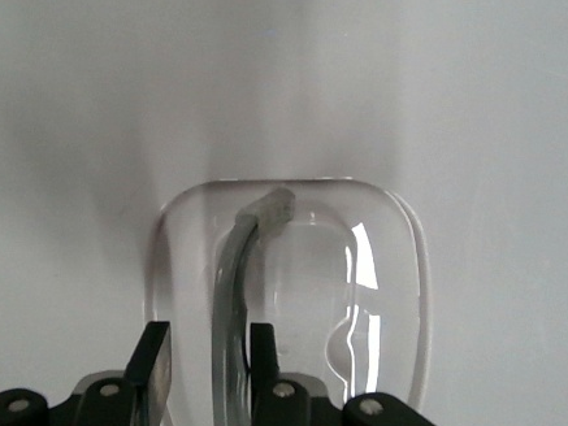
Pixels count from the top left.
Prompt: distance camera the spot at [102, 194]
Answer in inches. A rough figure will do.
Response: 6 inches

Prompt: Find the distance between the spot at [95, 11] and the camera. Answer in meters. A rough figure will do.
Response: 0.14 meters

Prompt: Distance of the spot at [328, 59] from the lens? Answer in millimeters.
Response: 146 millimeters

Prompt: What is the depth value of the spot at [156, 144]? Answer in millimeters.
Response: 154 millimeters

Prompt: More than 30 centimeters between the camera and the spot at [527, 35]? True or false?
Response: False

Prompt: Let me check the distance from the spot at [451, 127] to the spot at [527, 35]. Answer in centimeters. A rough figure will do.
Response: 3 centimeters

